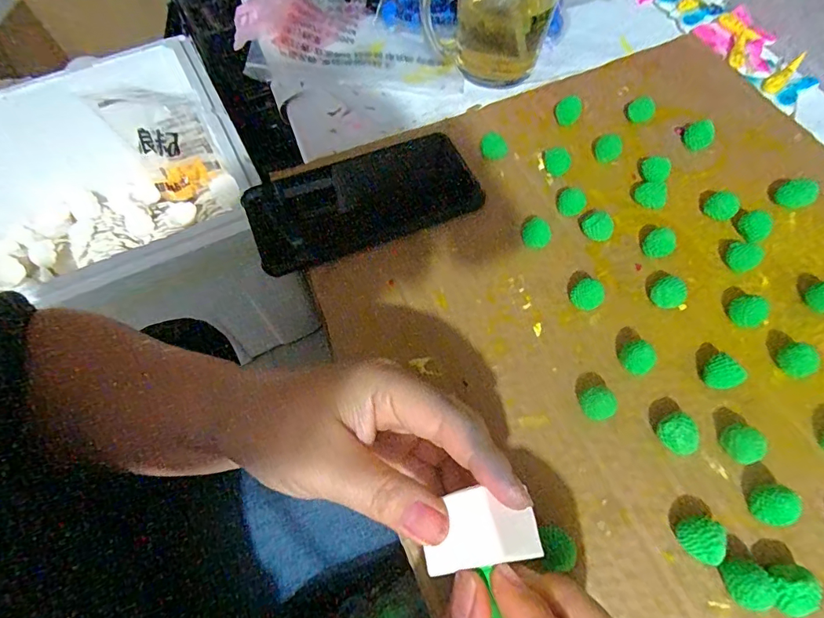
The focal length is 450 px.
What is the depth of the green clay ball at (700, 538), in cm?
21.8
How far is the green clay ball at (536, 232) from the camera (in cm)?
31.3
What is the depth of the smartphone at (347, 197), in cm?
32.5
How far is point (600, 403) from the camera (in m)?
0.24
